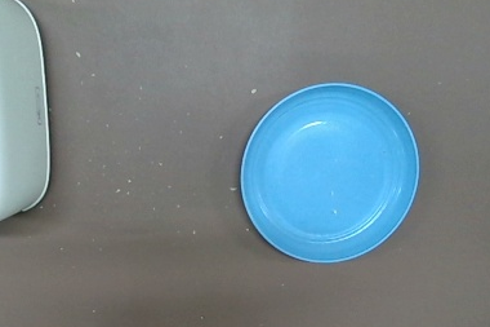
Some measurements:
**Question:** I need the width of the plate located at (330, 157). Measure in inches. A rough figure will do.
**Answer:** 8 inches.

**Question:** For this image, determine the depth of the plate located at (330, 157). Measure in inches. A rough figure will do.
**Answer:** 22 inches.

